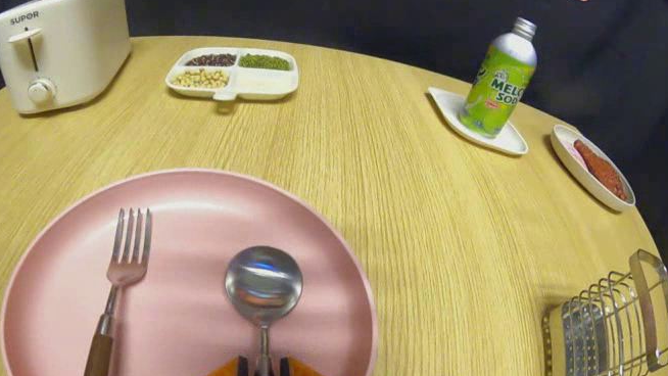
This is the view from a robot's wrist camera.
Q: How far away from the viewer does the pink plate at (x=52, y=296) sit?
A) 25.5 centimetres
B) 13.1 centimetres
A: B
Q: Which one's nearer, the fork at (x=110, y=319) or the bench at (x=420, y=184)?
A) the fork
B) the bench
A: A
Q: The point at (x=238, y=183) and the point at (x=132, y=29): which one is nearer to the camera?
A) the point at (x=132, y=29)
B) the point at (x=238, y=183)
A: B
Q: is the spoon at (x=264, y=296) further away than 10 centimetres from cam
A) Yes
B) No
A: A
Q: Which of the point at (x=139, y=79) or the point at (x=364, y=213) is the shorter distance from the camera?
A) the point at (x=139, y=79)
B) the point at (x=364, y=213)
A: B
